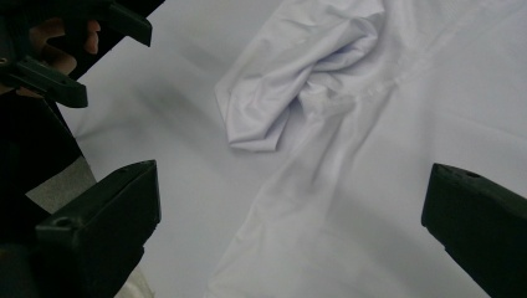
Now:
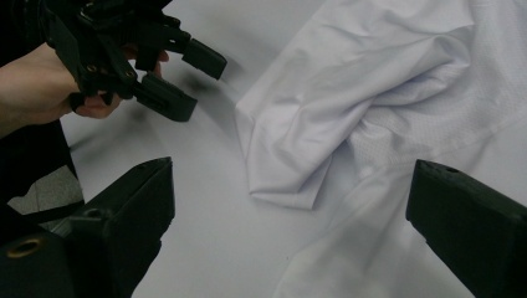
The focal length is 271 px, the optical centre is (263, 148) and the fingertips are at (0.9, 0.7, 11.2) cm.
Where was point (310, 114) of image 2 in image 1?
[269, 81]
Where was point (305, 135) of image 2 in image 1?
[266, 96]
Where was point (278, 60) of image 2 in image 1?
[248, 48]
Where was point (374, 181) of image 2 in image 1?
[315, 120]
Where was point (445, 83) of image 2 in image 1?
[363, 52]
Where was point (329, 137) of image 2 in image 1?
[284, 95]
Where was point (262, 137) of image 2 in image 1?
[236, 103]
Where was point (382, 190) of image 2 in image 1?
[320, 124]
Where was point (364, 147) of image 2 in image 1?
[308, 99]
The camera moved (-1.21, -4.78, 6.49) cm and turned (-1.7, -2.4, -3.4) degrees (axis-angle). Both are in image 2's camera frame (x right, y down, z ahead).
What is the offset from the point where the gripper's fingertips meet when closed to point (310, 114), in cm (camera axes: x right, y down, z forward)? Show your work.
Same point in image 1: (269, 81)
Lens distortion: small
With the camera's turn undone = (269, 81) rotated by (1.7, 2.4, 3.4) degrees = (285, 73)
Parallax in y = 73 - 114 = -41 px
Pixels from centre = 73 - 148 = -75 px
Depth = (focal length * move down - pixels from centre * move ahead) / parallax = (271 * (-4.78) - (-75) * 6.49) / (-41) = (-1295.38 - (-486.75)) / (-41) = -808.63 / (-41) = 19.7 cm
Right of the camera = (x - centre x) * depth / focal length = (310 - 263) * 19.7 / 271 = 3.4 cm
Down from the camera = (y - centre y) * depth / focal length = (114 - 148) * 19.7 / 271 = -2.5 cm
Offset = (right, down, depth) - fingertips = (3.4, -2.5, 19.7) - (0.9, 0.7, 11.2) = (2.5, -3.2, 8.5) cm
Is that point where the fingertips would close? no
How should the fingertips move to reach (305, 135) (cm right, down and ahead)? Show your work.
Same point in image 1: (266, 96)
Lens distortion: small
With the camera's turn undone = (266, 96) rotated by (1.7, 2.4, 3.4) degrees = (281, 88)
Parallax in y = 88 - 135 = -47 px
Pixels from centre = 88 - 148 = -60 px
Depth = (focal length * move down - pixels from centre * move ahead) / parallax = (271 * (-4.78) - (-60) * 6.49) / (-47) = (-1295.38 - (-389.4)) / (-47) = -905.98 / (-47) = 19.3 cm
Right of the camera = (x - centre x) * depth / focal length = (305 - 263) * 19.3 / 271 = 3.0 cm
Down from the camera = (y - centre y) * depth / focal length = (135 - 148) * 19.3 / 271 = -0.9 cm
Offset = (right, down, depth) - fingertips = (3.0, -0.9, 19.3) - (0.9, 0.7, 11.2) = (2.1, -1.6, 8.1) cm
Is that point where the fingertips would close? no
